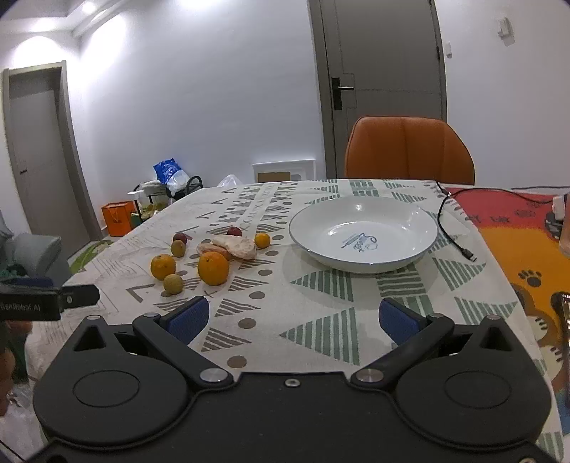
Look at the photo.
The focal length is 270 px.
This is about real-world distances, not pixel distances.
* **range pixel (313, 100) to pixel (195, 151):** 1032 millimeters.
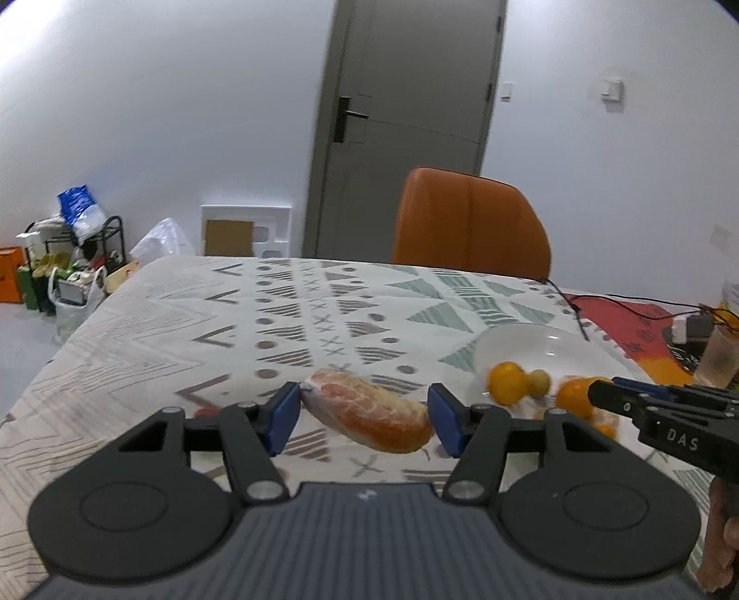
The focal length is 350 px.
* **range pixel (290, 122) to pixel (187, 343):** 1493 millimeters.
